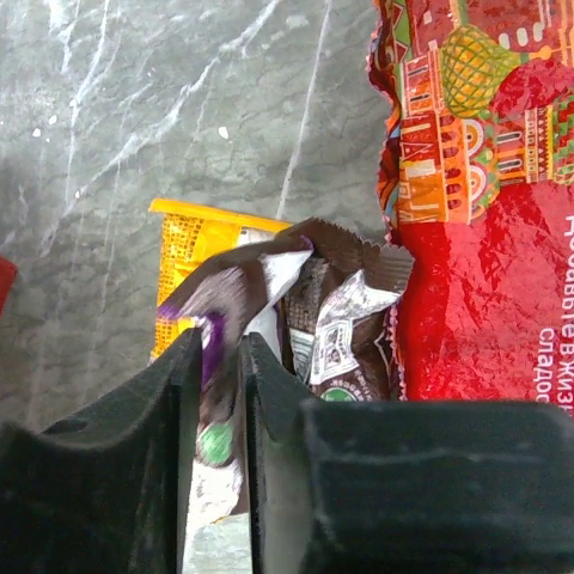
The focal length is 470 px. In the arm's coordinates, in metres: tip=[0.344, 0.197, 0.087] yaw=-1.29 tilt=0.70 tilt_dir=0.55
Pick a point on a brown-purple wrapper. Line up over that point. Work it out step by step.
Brown-purple wrapper: pixel (232, 299)
Where the gripper would land: (231, 336)
Gap right in the picture ≈ 0.002 m
Gap up in the picture ≈ 0.013 m
Picture right, in the arm's axes = (cos(yaw), sin(yaw)) = (cos(-1.29), sin(-1.29)) = (0.277, -0.961)
Picture up, in the arm's axes = (-sin(yaw), cos(yaw)) = (0.961, 0.277)
Move = gap right × picture right + gap up × picture up = 0.002 × (0.277, -0.961) + 0.013 × (0.961, 0.277) = (0.013, 0.002) m
New position = tip + move = (0.344, 0.197) + (0.013, 0.002) = (0.357, 0.199) m
Distance to move = √(0.013² + 0.002²) = 0.013 m
Lined up to begin with (within 0.02 m)? 0.013 < 0.02, so yes
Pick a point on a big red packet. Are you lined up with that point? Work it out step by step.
Big red packet: pixel (495, 263)
Where the gripper would land: (231, 336)
Gap right in the picture ≈ 0.079 m
Gap up in the picture ≈ 0.024 m
Picture right, in the arm's axes = (cos(yaw), sin(yaw)) = (cos(-1.29), sin(-1.29)) = (0.277, -0.961)
Picture up, in the arm's axes = (-sin(yaw), cos(yaw)) = (0.961, 0.277)
Move = gap right × picture right + gap up × picture up = 0.079 × (0.277, -0.961) + 0.024 × (0.961, 0.277) = (0.045, -0.069) m
New position = tip + move = (0.344, 0.197) + (0.045, -0.069) = (0.389, 0.128) m
Distance to move = √(0.045² + (-0.069)²) = 0.082 m
Lined up (within 0.02 m)? 0.082 ≥ 0.02, so no
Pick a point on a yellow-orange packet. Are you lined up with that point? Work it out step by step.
Yellow-orange packet: pixel (196, 237)
Where the gripper would land: (231, 336)
Gap right in the picture ≈ -0.026 m
Gap up in the picture ≈ 0.025 m
Picture right, in the arm's axes = (cos(yaw), sin(yaw)) = (cos(-1.29), sin(-1.29)) = (0.277, -0.961)
Picture up, in the arm's axes = (-sin(yaw), cos(yaw)) = (0.961, 0.277)
Move = gap right × picture right + gap up × picture up = -0.026 × (0.277, -0.961) + 0.025 × (0.961, 0.277) = (0.017, 0.032) m
New position = tip + move = (0.344, 0.197) + (0.017, 0.032) = (0.361, 0.229) m
Distance to move = √(0.017² + 0.032²) = 0.036 m
Lined up (within 0.02 m)? 0.036 ≥ 0.02, so no
